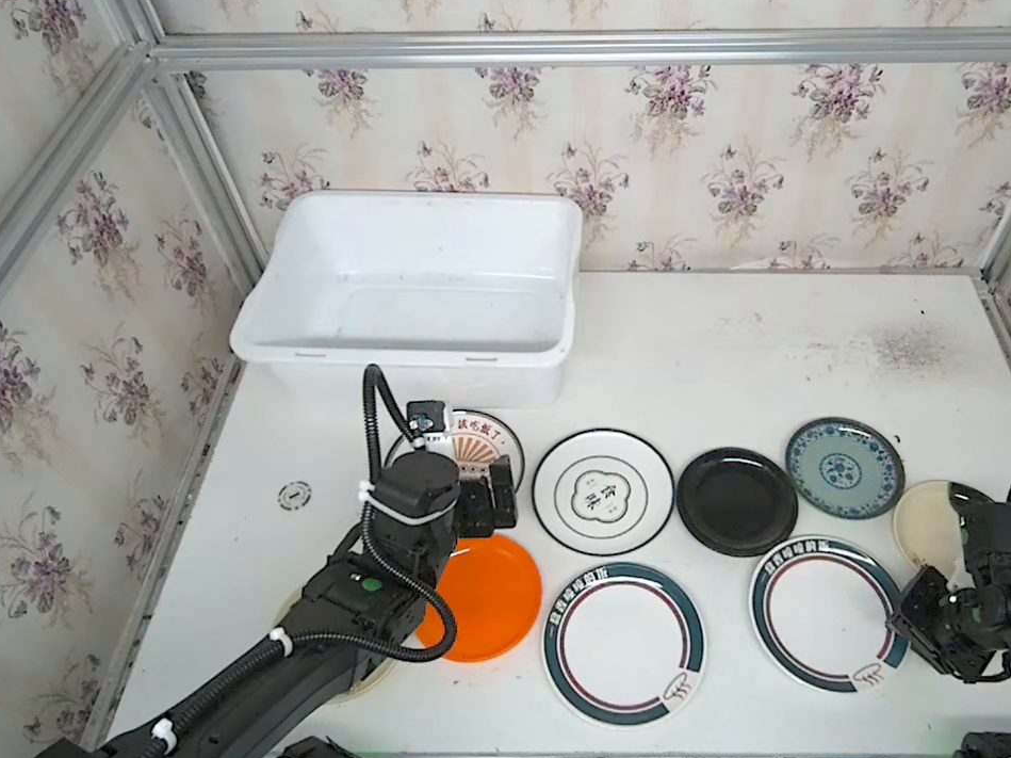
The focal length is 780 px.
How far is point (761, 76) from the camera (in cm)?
106.7
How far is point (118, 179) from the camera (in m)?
0.91
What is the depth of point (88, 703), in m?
0.85
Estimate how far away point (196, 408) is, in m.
1.10
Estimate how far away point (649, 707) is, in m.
0.81
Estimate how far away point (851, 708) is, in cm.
81.9
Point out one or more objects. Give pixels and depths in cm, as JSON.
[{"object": "blue floral green plate", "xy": [848, 470], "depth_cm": 101.1}, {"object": "green rimmed white plate", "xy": [624, 645], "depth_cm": 85.5}, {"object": "white plastic bin", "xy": [461, 301], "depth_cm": 119.8}]
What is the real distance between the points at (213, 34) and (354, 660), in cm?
84.6
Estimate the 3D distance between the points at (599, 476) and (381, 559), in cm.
39.2
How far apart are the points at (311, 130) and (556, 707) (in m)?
0.84
